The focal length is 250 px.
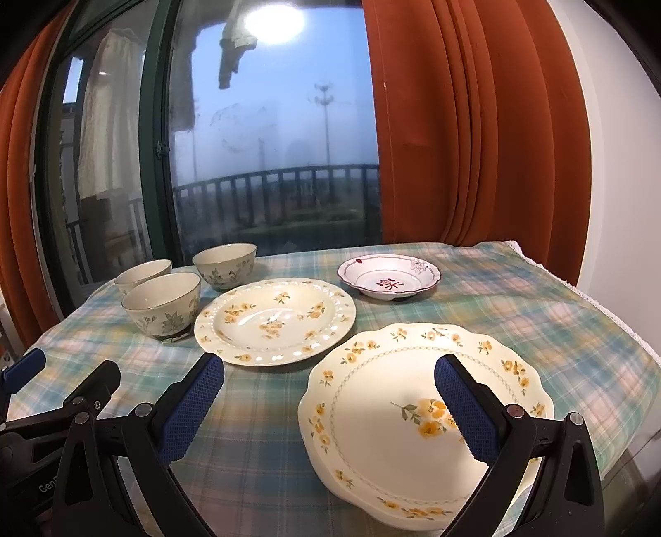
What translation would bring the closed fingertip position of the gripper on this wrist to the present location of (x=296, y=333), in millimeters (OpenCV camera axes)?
(-41, 25, 182)

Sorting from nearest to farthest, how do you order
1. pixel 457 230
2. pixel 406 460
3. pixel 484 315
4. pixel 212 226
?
pixel 406 460 < pixel 484 315 < pixel 457 230 < pixel 212 226

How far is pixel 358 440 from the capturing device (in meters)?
0.166

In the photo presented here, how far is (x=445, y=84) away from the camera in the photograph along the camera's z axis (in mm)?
391

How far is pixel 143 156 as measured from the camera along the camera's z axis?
1.850 ft

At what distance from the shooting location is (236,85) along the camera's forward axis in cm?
56.2

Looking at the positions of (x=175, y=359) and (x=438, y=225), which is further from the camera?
(x=438, y=225)

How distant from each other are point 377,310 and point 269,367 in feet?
0.583

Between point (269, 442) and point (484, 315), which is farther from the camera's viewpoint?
point (484, 315)

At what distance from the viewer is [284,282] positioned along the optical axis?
0.395 metres

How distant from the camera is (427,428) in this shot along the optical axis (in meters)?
0.172

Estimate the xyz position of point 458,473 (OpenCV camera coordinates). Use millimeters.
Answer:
(94, 138, 129)

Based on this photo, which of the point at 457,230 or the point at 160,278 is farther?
the point at 457,230

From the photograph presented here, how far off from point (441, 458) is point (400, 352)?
0.122 metres

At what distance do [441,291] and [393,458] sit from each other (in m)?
0.311

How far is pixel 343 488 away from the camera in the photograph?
0.111 metres

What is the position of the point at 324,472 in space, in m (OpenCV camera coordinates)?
(-0.002, 0.115, 0.123)

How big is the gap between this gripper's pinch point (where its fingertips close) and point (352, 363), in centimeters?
11.2

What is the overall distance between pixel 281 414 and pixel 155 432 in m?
0.166

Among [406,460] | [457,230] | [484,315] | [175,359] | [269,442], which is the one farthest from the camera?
[457,230]

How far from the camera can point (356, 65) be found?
0.557 meters

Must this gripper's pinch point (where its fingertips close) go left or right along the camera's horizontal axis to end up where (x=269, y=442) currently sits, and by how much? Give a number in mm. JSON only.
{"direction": "left", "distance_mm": 49}

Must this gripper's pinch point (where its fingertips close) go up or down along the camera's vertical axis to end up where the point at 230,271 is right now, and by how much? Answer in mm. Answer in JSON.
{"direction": "up", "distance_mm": 56}

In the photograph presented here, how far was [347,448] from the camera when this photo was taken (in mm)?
158

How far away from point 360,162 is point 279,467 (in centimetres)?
74.8

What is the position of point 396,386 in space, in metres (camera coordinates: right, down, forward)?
(0.063, 0.096, 0.219)

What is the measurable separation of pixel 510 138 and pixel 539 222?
24.2 cm
